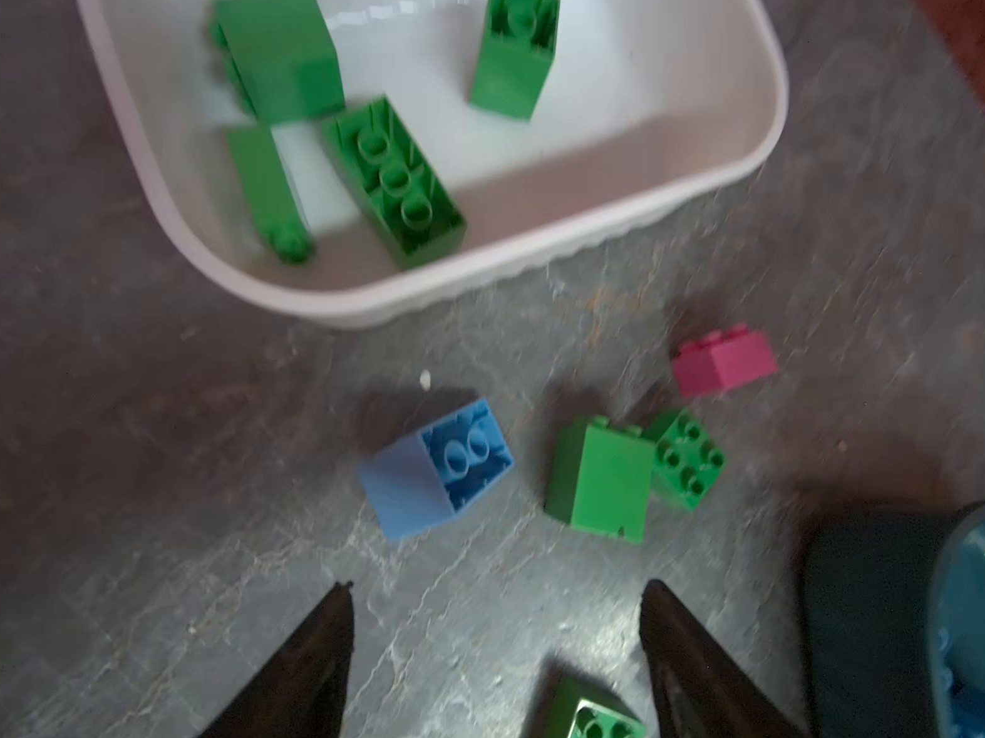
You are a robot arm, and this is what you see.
If a level laser beam moves upward across the image from its bottom, which of the small pink brick at x=721, y=362 or the long green brick at x=253, y=148 does it cross first?
Options: the long green brick | the small pink brick
-> the small pink brick
Suppose a bug flipped the camera feed horizontally. Would the long green brick at x=253, y=148 then show up to the right or left of the blue brick at x=437, y=469?
Options: left | right
-> right
Would a gripper starting at the left edge of the image have less or more risk of hitting the long green brick at x=253, y=148 than one at the right edge?
Options: less | more
-> more
Should a planner that only sees the left half of the picture be able to grasp the small pink brick at x=721, y=362?
Options: yes | no
-> no
If the blue brick at x=437, y=469 were spun around to face directly away from the small pink brick at x=721, y=362, which side of the picture would it be facing, right or left?
Options: left | right
-> left
